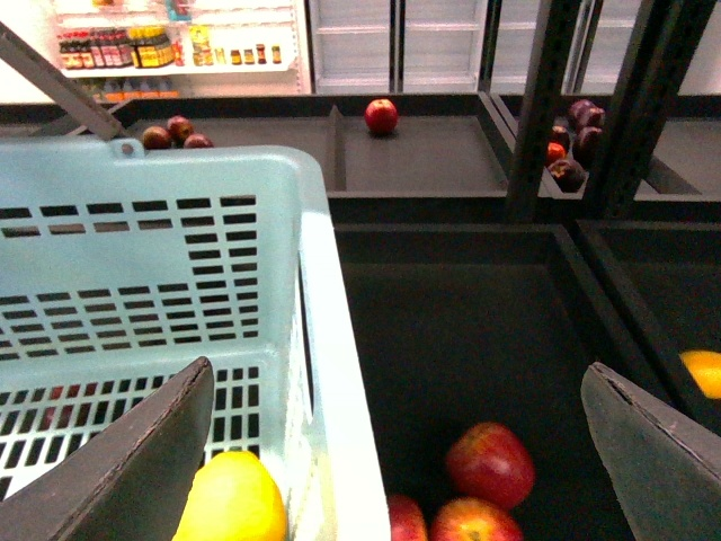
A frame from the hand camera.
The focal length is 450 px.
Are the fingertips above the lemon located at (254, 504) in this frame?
Yes.
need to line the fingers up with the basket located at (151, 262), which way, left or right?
Confirmed: left.
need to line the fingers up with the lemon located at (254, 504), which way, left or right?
Confirmed: left.
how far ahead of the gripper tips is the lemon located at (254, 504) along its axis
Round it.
Still 8 centimetres.
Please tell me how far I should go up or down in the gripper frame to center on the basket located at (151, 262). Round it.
Move 9 centimetres down.
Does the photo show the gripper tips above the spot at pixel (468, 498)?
Yes.
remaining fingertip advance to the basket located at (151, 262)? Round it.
About 22 centimetres along the axis.
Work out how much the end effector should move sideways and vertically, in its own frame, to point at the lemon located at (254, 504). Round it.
Shift 7 centimetres left and 17 centimetres down.
